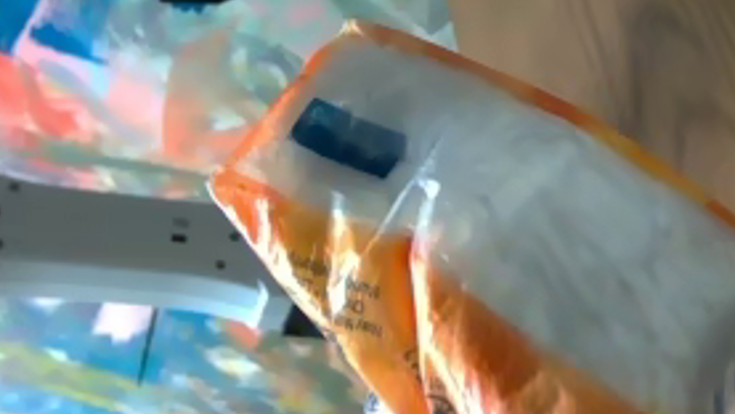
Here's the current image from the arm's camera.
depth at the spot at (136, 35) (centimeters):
111
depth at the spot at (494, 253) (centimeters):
7
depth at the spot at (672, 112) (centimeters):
44
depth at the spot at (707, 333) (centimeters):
7
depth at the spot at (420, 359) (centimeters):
8
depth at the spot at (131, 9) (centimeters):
109
